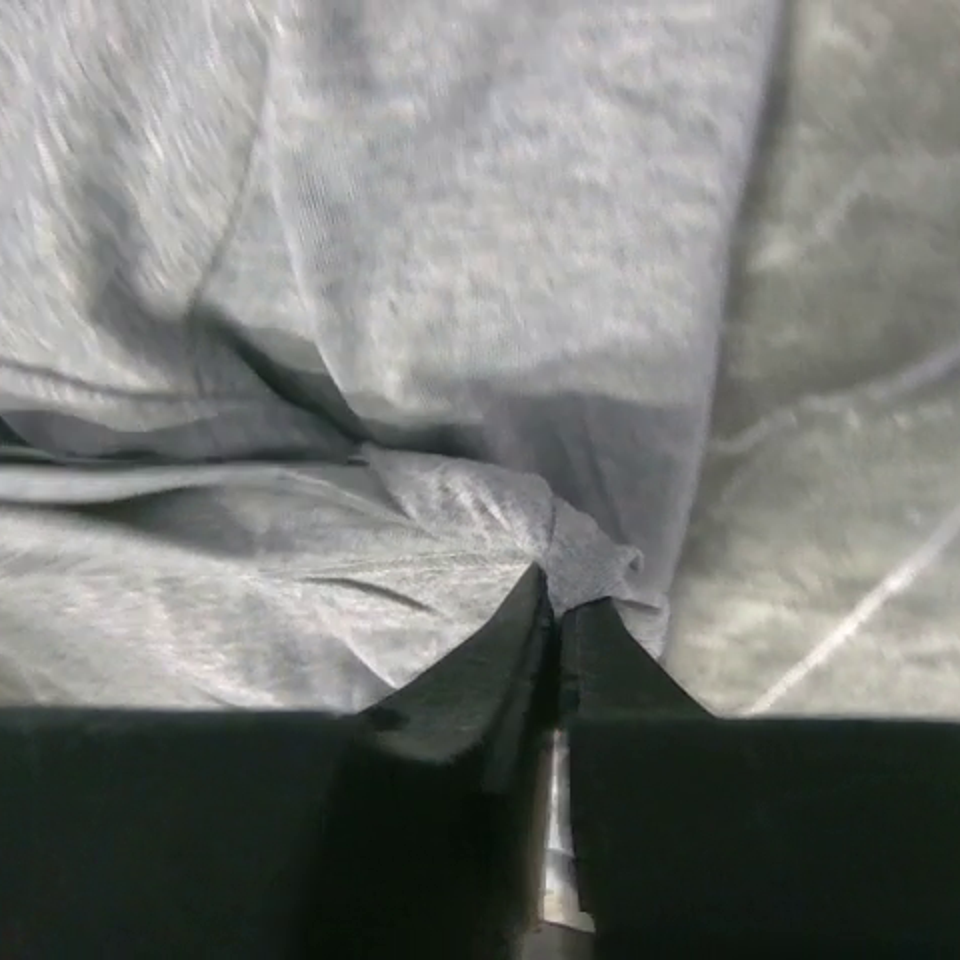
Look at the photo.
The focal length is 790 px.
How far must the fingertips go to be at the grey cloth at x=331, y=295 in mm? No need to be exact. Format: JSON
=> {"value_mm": 66}
